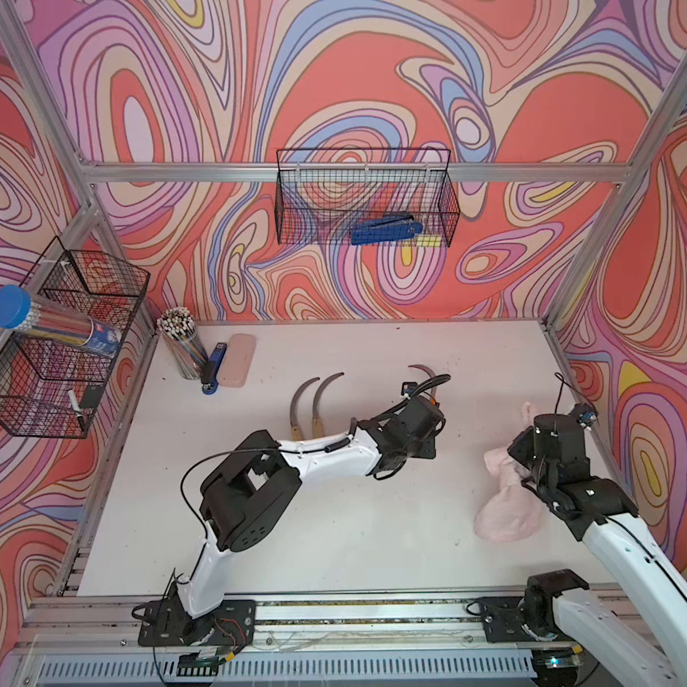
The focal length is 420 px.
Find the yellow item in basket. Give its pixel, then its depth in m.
(423, 240), 0.860 m
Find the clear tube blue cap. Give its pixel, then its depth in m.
(11, 306), 0.635 m
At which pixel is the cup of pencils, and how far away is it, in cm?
(177, 326), 96.6 cm
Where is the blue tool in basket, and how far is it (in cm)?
(406, 226), 87.5 cm
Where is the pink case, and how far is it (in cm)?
(235, 370), 108.7 cm
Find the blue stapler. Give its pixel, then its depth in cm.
(209, 368), 107.5 cm
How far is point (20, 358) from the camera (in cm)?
70.6
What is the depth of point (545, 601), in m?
0.660
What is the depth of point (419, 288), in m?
1.191
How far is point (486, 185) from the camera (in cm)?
96.7
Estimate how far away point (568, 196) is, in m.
0.984
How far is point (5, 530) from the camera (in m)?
0.721
